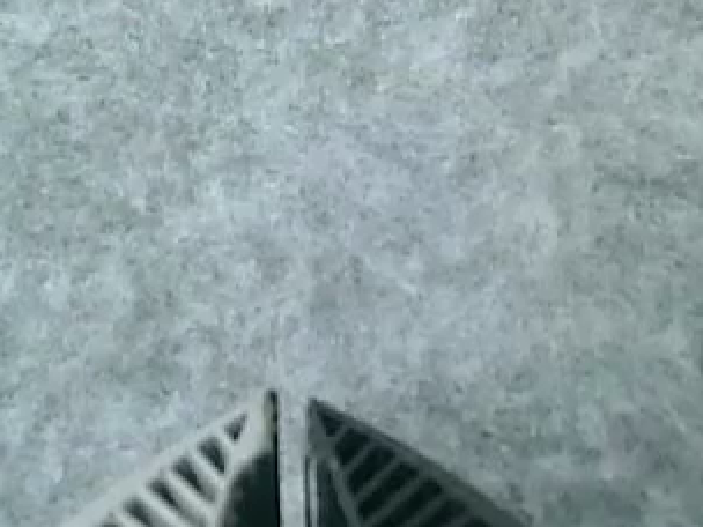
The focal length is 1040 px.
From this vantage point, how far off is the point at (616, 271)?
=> 17.9 cm
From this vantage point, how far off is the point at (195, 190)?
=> 19.0 cm
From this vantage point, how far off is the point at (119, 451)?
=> 17.1 cm
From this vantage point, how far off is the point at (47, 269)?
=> 18.5 cm
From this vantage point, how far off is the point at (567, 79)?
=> 19.5 cm
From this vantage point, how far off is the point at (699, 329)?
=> 17.4 cm
